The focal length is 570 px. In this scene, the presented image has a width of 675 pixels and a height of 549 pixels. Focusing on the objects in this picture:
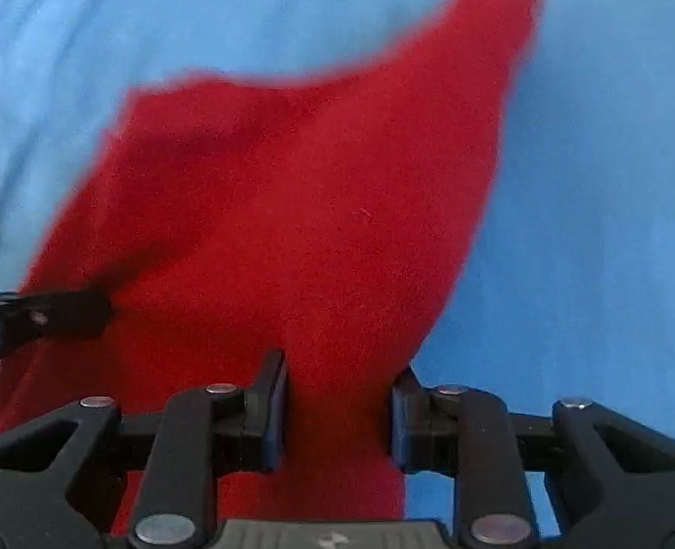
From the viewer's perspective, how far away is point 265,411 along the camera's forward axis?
0.097 meters

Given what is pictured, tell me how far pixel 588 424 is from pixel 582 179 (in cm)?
13.9

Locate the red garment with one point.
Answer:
(323, 201)

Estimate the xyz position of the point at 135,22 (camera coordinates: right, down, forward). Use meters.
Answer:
(-0.150, -0.185, 0.375)

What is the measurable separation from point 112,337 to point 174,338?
0.029m

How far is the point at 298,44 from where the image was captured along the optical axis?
290 millimetres

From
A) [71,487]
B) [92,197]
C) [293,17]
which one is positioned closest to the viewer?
[71,487]

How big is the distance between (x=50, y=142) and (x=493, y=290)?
302 millimetres

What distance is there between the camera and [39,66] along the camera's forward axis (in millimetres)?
408

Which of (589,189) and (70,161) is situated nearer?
(589,189)

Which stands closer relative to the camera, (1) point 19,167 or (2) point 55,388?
(2) point 55,388

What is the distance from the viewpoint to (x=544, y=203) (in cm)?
20.0

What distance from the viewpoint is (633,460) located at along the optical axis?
0.075 meters

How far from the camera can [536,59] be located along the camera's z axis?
231 millimetres

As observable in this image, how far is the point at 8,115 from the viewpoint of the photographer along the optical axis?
15.36 inches

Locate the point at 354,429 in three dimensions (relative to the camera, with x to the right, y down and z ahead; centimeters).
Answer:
(0.4, 3.5, 12.5)

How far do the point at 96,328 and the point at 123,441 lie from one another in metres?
0.125

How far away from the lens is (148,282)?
20.5cm
